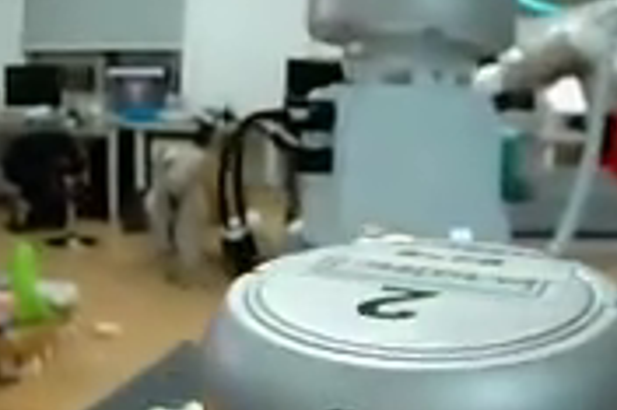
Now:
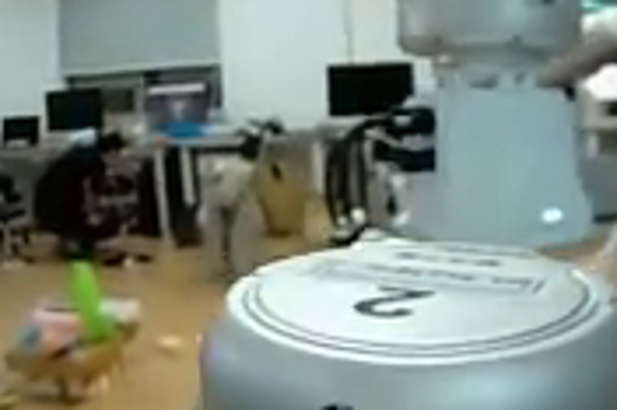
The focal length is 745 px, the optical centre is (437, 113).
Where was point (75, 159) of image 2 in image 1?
[30, 135]
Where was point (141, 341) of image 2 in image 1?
[77, 325]
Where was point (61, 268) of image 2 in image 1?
[5, 244]
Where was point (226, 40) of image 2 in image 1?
[189, 25]
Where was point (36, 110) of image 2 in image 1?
out of view
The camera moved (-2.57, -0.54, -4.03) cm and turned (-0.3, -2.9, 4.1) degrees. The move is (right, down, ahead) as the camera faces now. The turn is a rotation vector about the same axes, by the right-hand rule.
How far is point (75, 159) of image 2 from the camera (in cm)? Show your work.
Match in image 1: (30, 135)
Lens distortion: too large to triangulate
Estimated depth ≈ 469.4 cm
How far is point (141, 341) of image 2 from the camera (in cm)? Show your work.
Match in image 1: (77, 325)
Lens distortion: too large to triangulate
Estimated depth ≈ 289.9 cm
